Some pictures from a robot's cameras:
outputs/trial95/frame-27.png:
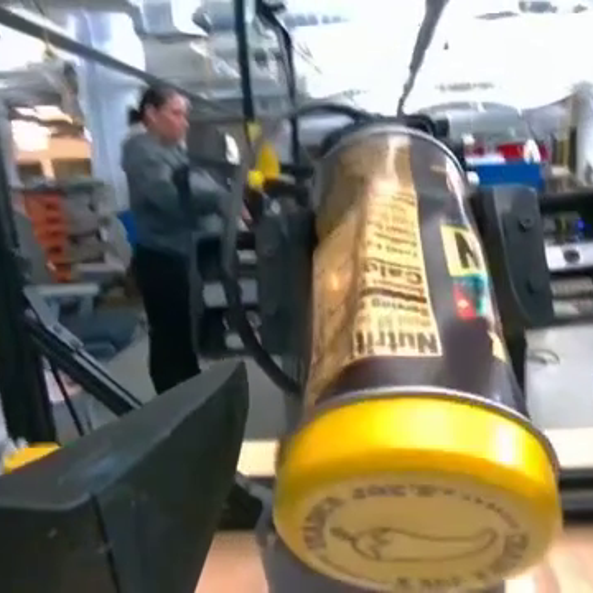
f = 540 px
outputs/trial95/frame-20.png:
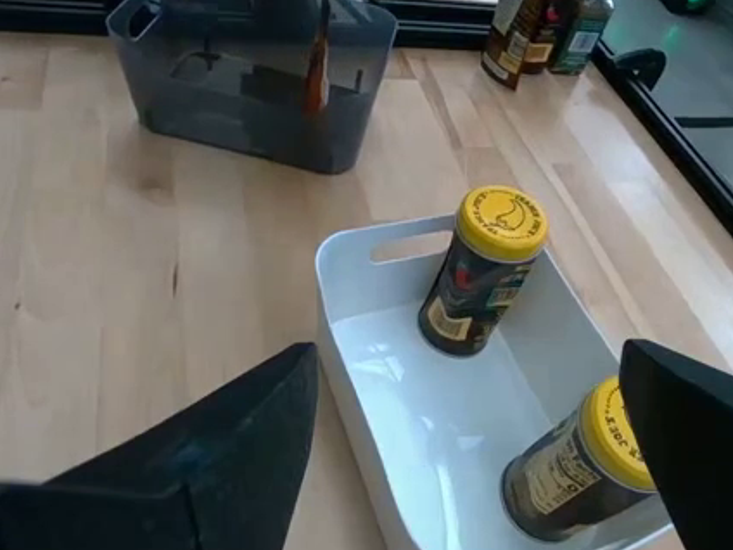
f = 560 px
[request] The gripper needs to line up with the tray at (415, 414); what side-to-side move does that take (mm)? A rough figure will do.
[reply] 6 millimetres left
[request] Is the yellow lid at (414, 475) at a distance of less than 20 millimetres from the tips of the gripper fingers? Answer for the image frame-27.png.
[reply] No
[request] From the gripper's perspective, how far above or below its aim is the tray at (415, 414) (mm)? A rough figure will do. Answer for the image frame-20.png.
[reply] 142 millimetres down
